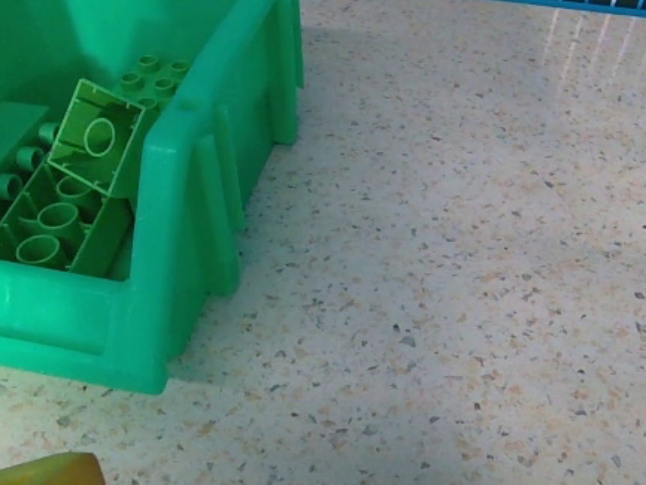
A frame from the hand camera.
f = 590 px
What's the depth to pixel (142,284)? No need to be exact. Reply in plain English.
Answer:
The z-distance from the camera to pixel (142,284) is 0.15 m.
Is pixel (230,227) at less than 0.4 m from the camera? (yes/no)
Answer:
Yes
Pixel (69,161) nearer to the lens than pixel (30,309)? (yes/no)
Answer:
No
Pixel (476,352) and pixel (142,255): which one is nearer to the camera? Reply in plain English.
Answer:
In the comparison between pixel (476,352) and pixel (142,255), the closer to the camera is pixel (142,255).
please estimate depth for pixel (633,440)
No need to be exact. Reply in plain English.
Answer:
The picture puts pixel (633,440) at a depth of 0.17 m.
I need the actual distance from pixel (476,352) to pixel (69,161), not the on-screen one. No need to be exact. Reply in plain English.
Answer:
Going straight from pixel (476,352) to pixel (69,161) covers 0.15 m.
